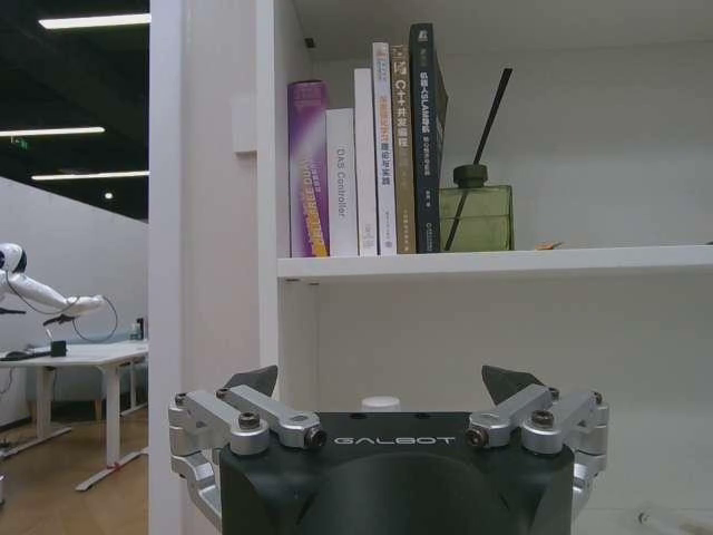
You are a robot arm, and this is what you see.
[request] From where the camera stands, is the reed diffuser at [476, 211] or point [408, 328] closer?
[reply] reed diffuser at [476, 211]
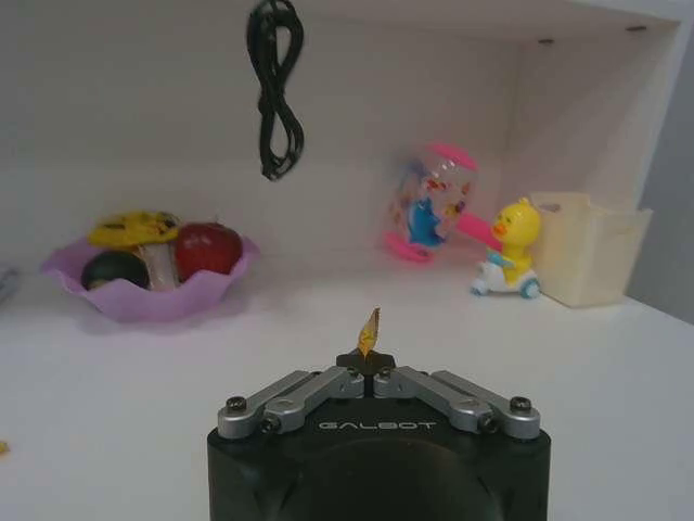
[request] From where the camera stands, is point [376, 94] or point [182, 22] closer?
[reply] point [182, 22]
